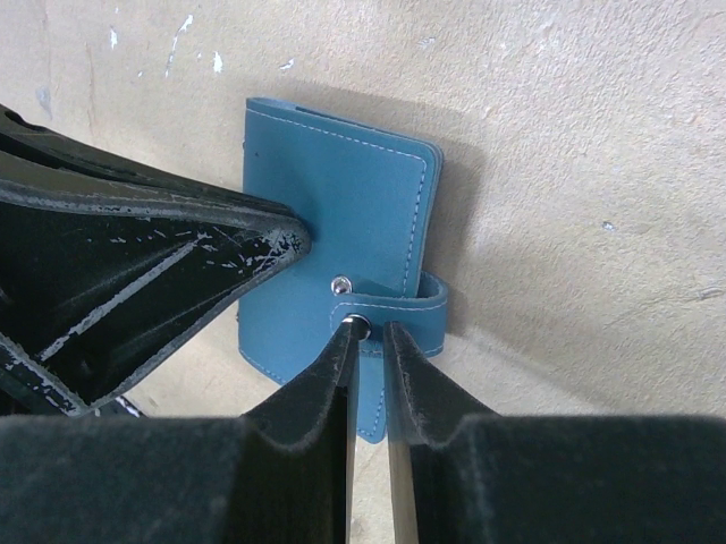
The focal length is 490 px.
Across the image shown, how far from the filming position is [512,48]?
0.418 feet

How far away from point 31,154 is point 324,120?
0.078 meters

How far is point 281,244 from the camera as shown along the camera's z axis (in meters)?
0.154

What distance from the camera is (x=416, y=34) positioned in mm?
142

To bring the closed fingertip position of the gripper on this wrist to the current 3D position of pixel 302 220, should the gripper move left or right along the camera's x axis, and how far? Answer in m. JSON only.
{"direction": "left", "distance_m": 0.023}

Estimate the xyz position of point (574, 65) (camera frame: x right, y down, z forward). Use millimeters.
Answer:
(52, -51, 120)

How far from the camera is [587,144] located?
0.123m

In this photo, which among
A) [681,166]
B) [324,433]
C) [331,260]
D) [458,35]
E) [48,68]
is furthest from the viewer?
[48,68]

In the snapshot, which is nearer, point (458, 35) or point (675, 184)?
point (675, 184)

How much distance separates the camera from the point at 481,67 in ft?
0.438

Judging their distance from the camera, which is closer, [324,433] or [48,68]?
[324,433]

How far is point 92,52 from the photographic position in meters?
0.240

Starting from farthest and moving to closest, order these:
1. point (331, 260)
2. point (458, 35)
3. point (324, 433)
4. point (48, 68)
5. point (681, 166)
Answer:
1. point (48, 68)
2. point (331, 260)
3. point (458, 35)
4. point (681, 166)
5. point (324, 433)

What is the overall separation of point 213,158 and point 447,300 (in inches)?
4.62

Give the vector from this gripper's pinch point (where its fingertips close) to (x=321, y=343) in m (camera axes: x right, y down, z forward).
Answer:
(-0.017, 0.008, 0.029)

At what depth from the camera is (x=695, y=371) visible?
4.84 inches

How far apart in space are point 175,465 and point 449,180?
0.129 metres

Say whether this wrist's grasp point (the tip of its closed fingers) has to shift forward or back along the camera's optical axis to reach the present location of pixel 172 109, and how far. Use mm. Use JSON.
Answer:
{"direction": "forward", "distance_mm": 67}

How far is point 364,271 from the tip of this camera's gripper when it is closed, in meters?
0.019

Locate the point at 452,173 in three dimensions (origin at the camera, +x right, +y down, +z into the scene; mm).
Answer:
(27, -29, 147)

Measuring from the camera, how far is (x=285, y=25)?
16.8cm

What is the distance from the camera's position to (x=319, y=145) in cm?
15.3

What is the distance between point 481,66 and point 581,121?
0.031 meters

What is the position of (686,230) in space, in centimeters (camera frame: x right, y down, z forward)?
(7.8, -1.0, 11.6)

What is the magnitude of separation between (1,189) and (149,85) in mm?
138

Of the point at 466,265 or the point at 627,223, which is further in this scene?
the point at 466,265

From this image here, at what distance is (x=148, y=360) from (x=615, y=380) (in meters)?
0.133
